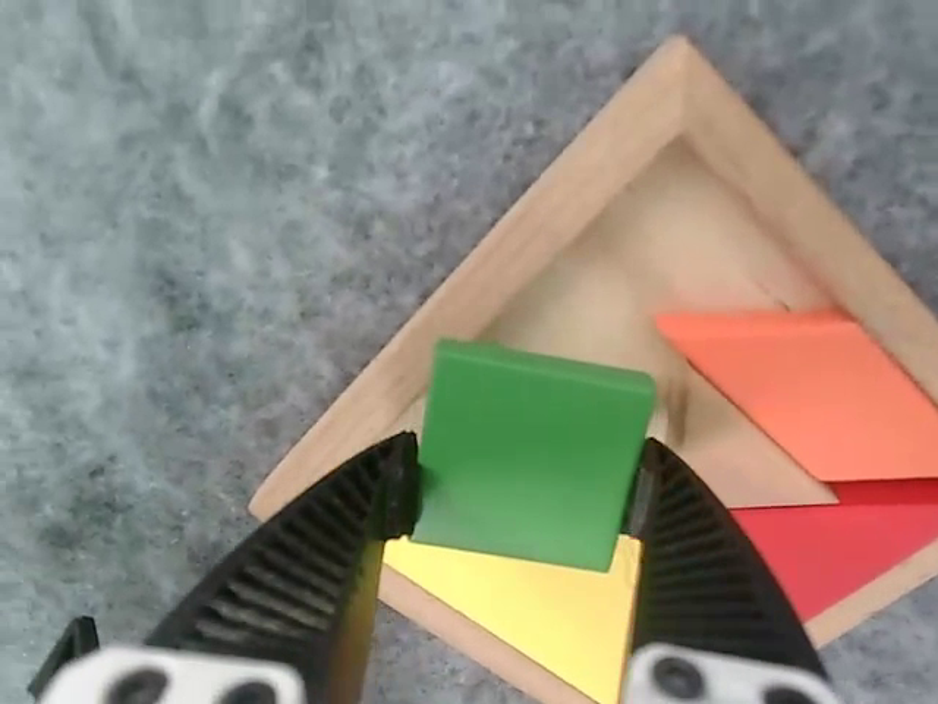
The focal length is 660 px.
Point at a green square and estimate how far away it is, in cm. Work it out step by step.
Pixel: (532, 440)
Endpoints: (422, 437), (635, 473)
Apparent span = sqrt((635 - 422)**2 + (473 - 437)**2) = 216 px
True span ~ 3.6 cm
Distance = focal length * true span / apparent span = 660 * 3.6 / 216 = 11.0 cm
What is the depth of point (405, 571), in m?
0.146
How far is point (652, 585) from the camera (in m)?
0.090
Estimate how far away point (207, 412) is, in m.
0.140
